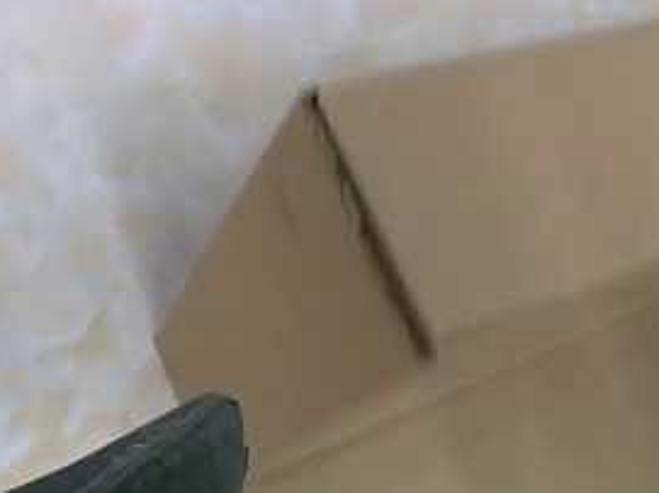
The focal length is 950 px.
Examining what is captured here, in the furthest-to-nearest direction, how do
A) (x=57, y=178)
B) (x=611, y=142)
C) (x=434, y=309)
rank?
(x=57, y=178) → (x=611, y=142) → (x=434, y=309)

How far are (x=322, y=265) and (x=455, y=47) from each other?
0.816 feet

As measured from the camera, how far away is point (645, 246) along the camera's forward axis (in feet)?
0.674

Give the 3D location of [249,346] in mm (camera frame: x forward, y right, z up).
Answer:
(270, -21, -28)

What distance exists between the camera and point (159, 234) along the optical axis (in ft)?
1.195

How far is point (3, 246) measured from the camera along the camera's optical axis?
0.344 meters

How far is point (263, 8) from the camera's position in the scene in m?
0.405

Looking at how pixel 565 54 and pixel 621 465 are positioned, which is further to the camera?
pixel 621 465

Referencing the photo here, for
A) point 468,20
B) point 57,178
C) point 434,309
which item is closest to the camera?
point 434,309

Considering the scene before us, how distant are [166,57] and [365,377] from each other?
0.212 metres

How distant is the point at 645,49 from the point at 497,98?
0.160 feet

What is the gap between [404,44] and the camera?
426mm

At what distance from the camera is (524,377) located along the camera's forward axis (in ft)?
1.320

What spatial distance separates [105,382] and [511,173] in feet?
0.628

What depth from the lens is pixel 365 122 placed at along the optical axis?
7.80 inches

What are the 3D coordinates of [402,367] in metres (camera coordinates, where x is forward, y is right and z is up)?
(0.195, 0.015, -0.025)

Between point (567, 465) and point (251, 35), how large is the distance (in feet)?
0.733

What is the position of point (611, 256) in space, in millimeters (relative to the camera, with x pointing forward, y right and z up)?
(202, 62, -2)

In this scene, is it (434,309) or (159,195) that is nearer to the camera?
(434,309)

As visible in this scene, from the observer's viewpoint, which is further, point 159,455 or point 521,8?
point 521,8

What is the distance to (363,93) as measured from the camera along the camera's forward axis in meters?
0.200

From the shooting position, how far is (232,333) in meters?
0.279

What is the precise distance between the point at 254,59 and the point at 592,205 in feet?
0.719
